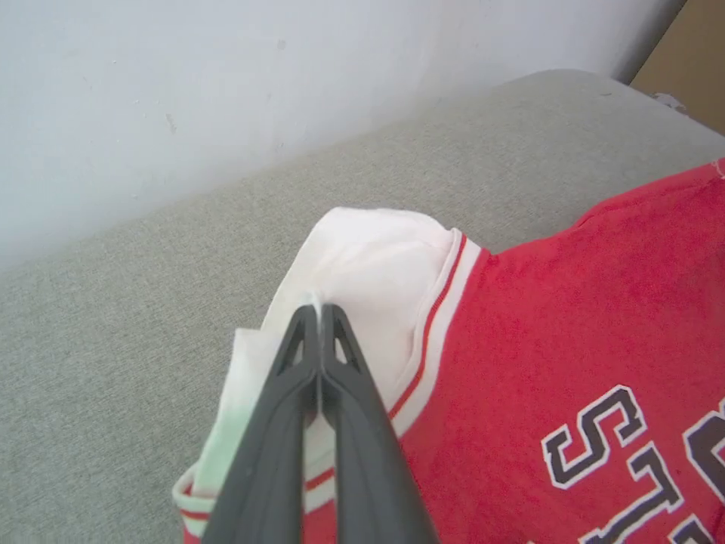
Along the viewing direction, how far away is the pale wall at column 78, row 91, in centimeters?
about 27.5 cm
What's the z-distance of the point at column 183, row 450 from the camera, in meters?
about 0.169 m
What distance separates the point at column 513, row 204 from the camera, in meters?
about 0.294 m
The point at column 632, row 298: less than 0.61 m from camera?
yep
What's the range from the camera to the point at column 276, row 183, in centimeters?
about 30.7 cm
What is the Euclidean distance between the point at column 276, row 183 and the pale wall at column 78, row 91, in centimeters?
about 17.7 cm
